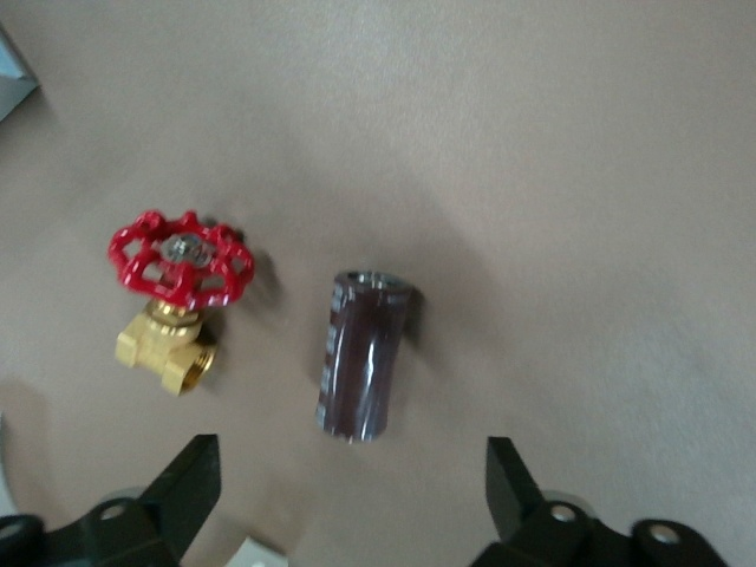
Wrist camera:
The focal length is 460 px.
- Relative to the gripper in the camera image, which side does the red-handled brass valve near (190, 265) leave unoccupied, left or right?
= right
- Splitting the photo into two halves along a vertical line through the gripper, is the red-handled brass valve missing from the left or right part?
= right
